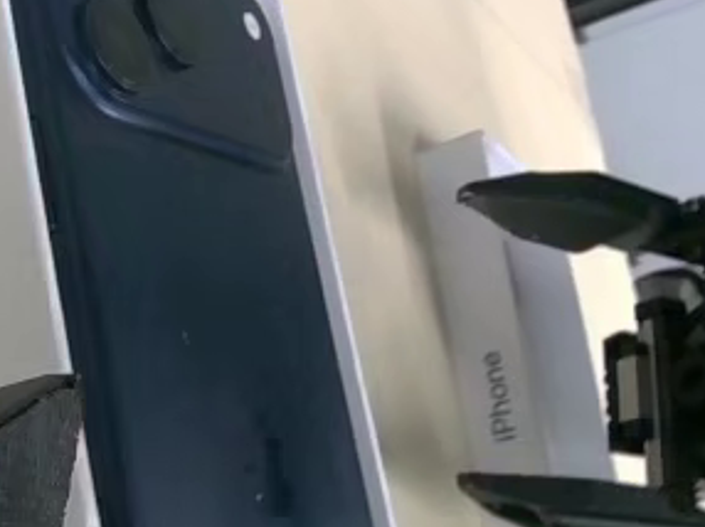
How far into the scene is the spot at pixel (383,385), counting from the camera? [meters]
0.281 m.
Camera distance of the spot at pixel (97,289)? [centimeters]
14.5 cm.
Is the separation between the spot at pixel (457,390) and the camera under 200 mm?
No.
